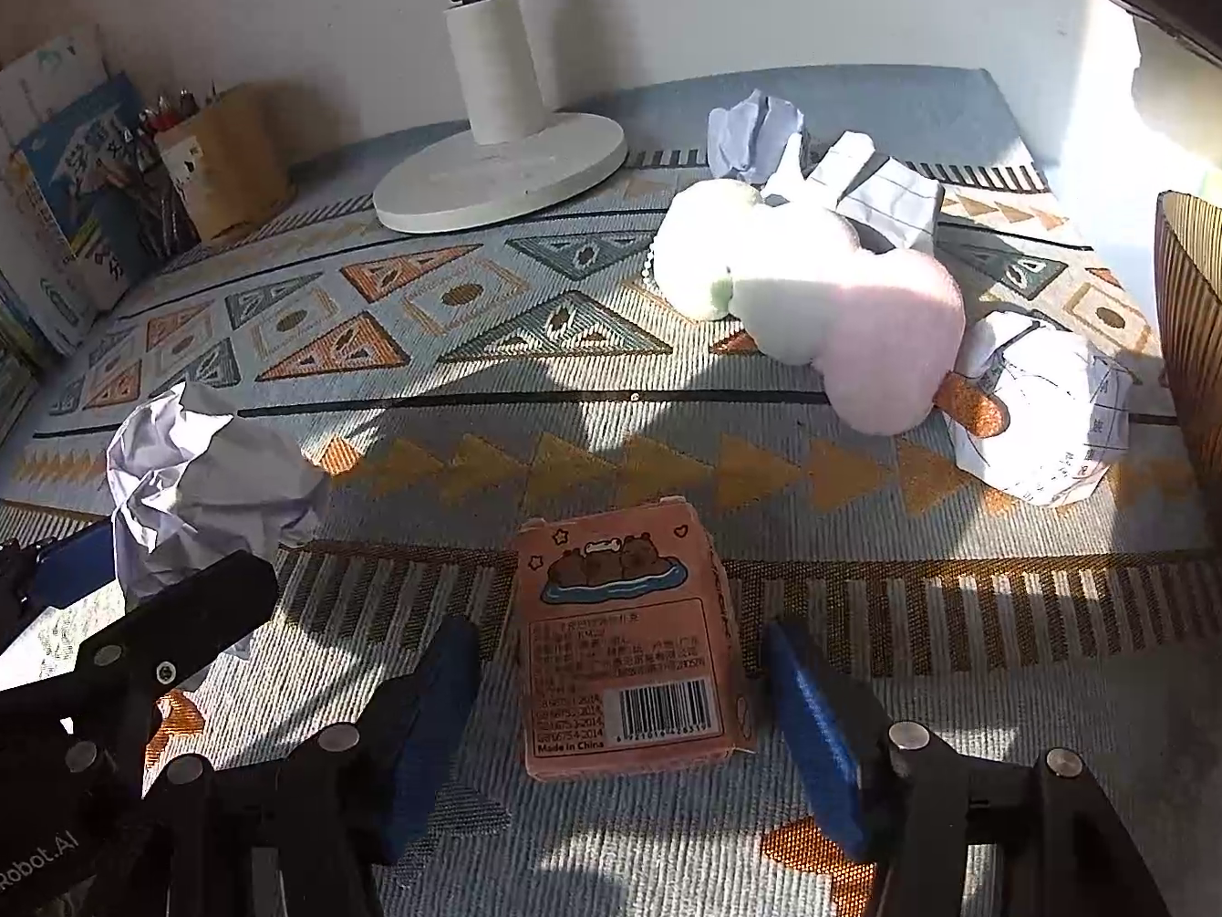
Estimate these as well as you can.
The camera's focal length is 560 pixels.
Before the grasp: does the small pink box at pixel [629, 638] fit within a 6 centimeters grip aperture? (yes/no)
yes
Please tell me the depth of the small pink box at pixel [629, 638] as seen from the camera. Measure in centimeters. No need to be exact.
11 centimeters
